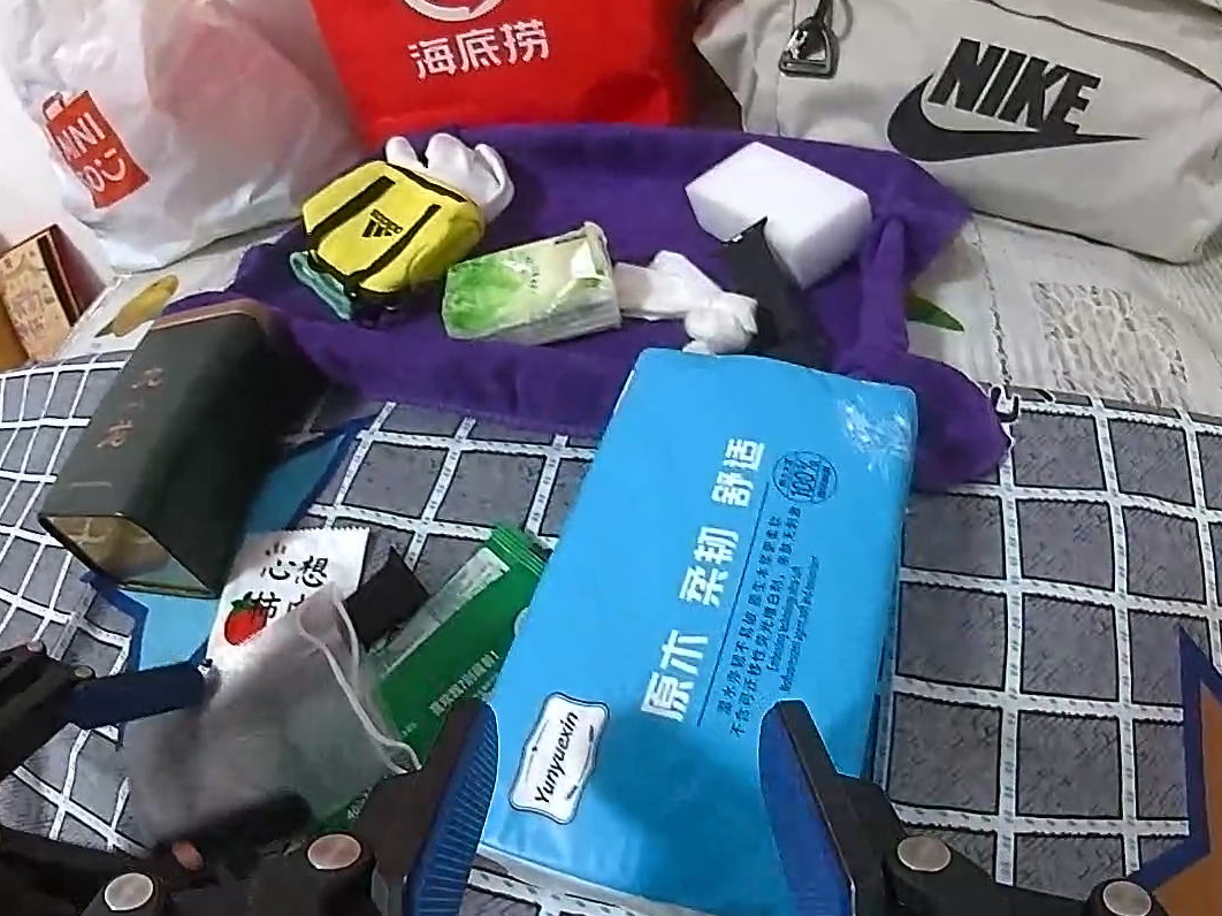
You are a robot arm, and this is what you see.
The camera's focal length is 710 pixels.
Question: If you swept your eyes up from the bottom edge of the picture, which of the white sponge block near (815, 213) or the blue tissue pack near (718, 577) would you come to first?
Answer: the blue tissue pack

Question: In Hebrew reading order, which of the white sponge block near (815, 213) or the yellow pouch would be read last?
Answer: the yellow pouch

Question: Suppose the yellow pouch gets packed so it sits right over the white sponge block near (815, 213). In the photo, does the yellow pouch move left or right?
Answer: right

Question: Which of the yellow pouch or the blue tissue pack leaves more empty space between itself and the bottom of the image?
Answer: the yellow pouch

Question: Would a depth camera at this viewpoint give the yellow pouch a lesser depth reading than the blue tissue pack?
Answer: no

